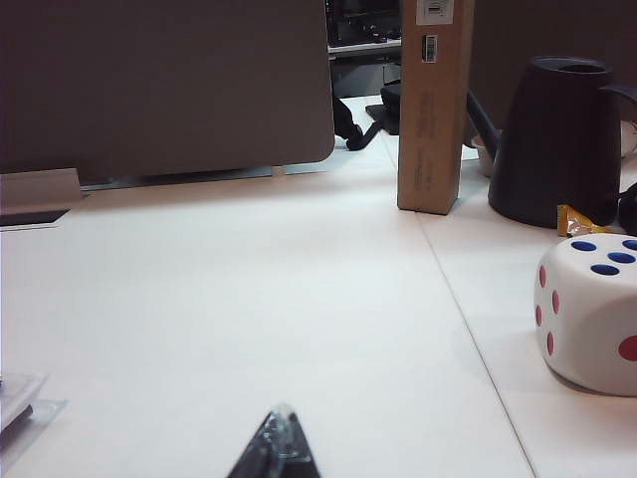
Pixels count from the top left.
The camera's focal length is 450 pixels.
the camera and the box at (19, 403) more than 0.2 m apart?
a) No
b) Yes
b

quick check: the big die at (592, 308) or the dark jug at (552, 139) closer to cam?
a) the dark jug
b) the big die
b

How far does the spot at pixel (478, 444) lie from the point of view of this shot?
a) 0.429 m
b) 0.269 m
b

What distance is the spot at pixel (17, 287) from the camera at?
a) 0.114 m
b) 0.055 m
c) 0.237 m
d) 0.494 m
d

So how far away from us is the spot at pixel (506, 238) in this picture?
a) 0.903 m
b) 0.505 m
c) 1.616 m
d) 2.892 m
b

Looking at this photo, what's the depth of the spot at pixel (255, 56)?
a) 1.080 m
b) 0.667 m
b

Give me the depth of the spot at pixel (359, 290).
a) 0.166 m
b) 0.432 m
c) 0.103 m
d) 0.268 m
b

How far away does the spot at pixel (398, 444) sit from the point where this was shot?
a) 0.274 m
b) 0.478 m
a

